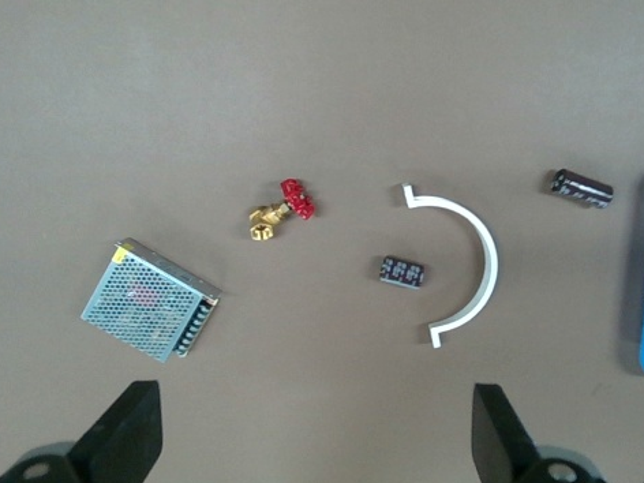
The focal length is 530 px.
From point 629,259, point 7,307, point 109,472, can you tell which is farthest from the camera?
point 7,307

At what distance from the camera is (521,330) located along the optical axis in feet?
2.128

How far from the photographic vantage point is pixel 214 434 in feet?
2.266

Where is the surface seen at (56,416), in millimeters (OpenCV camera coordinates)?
(-334, 220, 693)

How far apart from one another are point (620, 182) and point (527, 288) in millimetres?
168

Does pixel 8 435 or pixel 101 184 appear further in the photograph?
pixel 8 435

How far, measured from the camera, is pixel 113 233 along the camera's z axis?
2.109 feet

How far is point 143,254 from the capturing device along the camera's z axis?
24.55 inches

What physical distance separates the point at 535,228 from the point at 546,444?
0.284 meters

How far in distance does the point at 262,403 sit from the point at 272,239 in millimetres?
210

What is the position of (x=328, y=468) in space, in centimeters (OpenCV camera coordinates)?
(0.9, 29.2, 69.5)

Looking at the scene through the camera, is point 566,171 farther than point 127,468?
Yes

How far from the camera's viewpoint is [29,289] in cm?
66.1

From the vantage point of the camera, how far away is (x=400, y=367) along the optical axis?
664mm

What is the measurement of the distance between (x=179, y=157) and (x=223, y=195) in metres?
0.067

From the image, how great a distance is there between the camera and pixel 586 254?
24.66 inches

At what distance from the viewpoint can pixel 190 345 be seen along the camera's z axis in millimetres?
646

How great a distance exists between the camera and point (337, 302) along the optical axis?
650 mm

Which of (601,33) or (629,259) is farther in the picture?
(629,259)

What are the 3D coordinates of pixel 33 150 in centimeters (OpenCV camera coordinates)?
(-33.6, -10.6, 62.6)

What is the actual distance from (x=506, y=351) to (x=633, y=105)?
33.1 centimetres

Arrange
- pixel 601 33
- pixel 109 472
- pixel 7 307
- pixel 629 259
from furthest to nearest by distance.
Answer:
pixel 7 307, pixel 629 259, pixel 601 33, pixel 109 472

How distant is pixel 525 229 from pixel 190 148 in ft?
1.343
